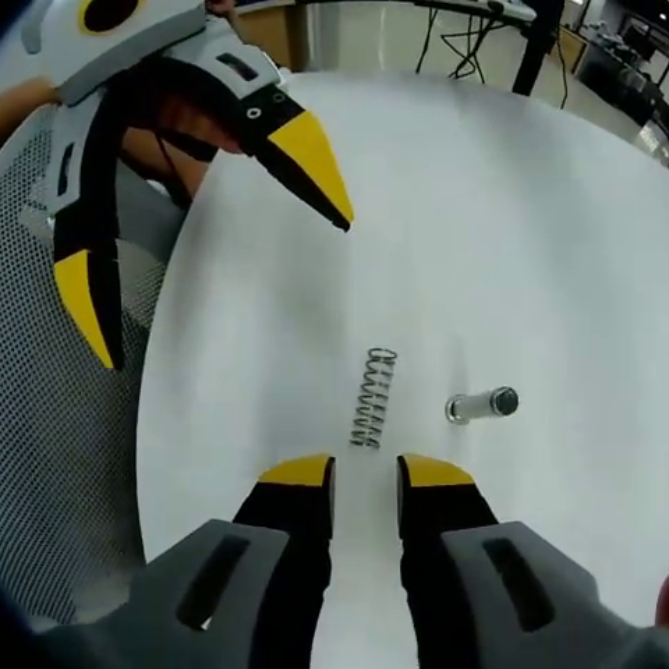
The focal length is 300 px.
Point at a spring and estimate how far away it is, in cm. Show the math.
Position in the image: (379, 365)
Edge pixels: (364, 445), (382, 349)
Size in the image = sqrt((382 - 364)**2 + (445 - 349)**2) = 98 px
True size ~ 5.3 cm
Distance from the camera = focal length * true size / size in the image = 300 * 5.3 / 98 = 16.2 cm
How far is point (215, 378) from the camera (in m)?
0.157
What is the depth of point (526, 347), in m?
0.162
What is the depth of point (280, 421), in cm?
15.0
